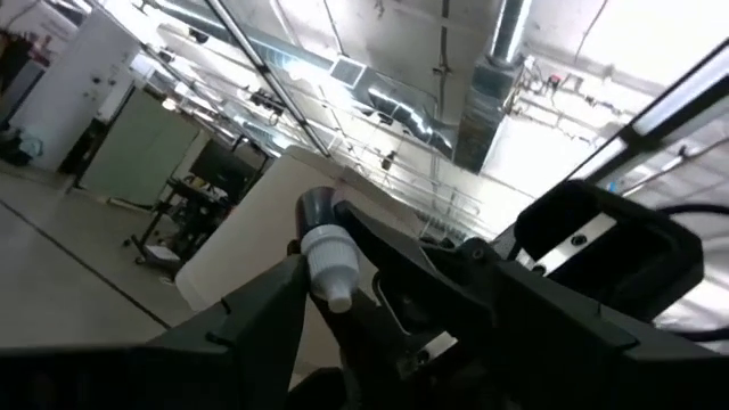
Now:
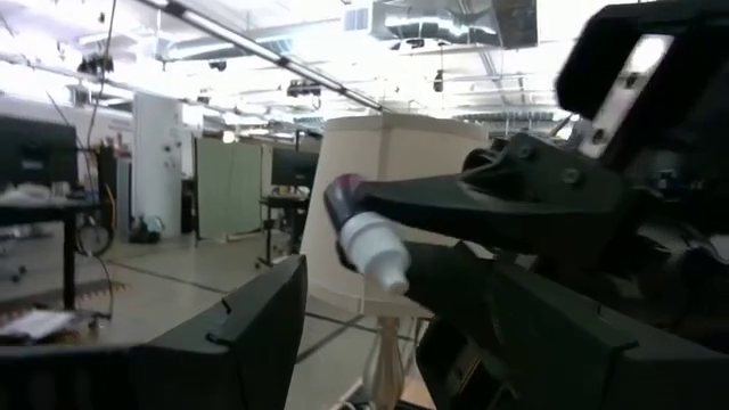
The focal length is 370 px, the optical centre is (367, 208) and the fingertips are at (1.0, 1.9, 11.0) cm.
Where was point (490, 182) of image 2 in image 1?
[441, 263]
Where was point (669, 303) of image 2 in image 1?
out of view
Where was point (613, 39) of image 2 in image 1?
[579, 206]
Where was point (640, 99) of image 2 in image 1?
[576, 255]
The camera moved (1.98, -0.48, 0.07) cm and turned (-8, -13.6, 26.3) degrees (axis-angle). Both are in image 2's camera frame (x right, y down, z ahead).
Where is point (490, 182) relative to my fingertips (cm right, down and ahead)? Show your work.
Same point in image 1: (441, 263)
Lens distortion: small
Without the rotation = (441, 263) rotated by (8, 13.6, -26.3) degrees = (542, 152)
Parallax in x = 542 - 490 = 52 px
Pixels from centre = 542 - 367 = 175 px
Depth = (focal length · move right - pixels from centre · move ahead) / parallax = (370 · 1.98 - 175 · 0.07) / 52 = (732.6 - 12.25) / 52 = 720.35 / 52 = 13.9 cm
Right of the camera = (x - centre x) · depth / focal length = (490 - 367) · 13.9 / 370 = 4.6 cm
Down from the camera = (y - centre y) · depth / focal length = (182 - 208) · 13.9 / 370 = -1.0 cm
From the fingertips = (right, down, depth) - fingertips = (4.6, -1.0, 13.9) - (1.0, 1.9, 11.0) = (3.6, -2.9, 2.9) cm
Between the fingers? no
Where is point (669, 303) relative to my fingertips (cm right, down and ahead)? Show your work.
Same point in image 1: out of view, so can't triangulate
Estimated depth ≈ 12.3 cm
Right of the camera ≈ 10.2 cm
Down from the camera ≈ 3.2 cm
From the fingertips = (right, down, depth) - fingertips = (10.2, 3.2, 12.3) - (1.0, 1.9, 11.0) = (9.2, 1.3, 1.3) cm
Between the fingers? no
